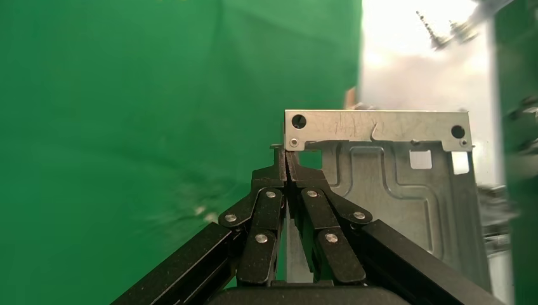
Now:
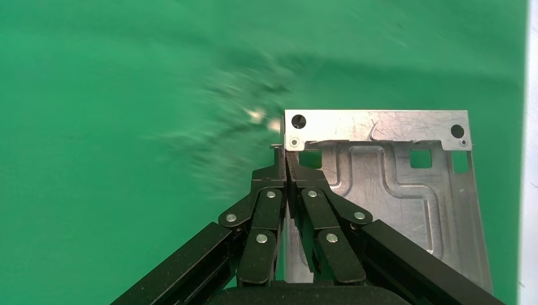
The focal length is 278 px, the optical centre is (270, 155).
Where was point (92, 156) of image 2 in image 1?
[114, 223]
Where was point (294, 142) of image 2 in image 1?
moved
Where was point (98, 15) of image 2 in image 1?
[132, 150]
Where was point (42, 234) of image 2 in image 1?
[77, 265]
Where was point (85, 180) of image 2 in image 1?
[108, 236]
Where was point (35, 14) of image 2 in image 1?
[100, 147]
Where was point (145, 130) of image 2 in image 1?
[146, 211]
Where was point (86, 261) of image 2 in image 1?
[99, 283]
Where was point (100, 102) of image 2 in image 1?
[124, 194]
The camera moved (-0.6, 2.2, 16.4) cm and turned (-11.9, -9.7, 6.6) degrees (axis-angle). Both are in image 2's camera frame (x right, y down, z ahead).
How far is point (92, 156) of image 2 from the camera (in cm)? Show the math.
In image 1: (114, 223)
Lens distortion: small
Corrected for the turn = (114, 223) rotated by (11.9, 9.7, -6.6) degrees = (179, 174)
Parallax in x = 179 - 92 = 87 px
Pixels from centre = 179 - 270 = -91 px
Depth = (focal length · move right - pixels from centre · move ahead) / parallax = (278 · (-0.6) - (-91) · 16.4) / 87 = (-166.8 - (-1492.4)) / 87 = 1325.6 / 87 = 15.2 cm
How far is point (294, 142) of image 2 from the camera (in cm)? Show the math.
In image 1: it moved, so can't triangulate
Depth ≈ 15.5 cm
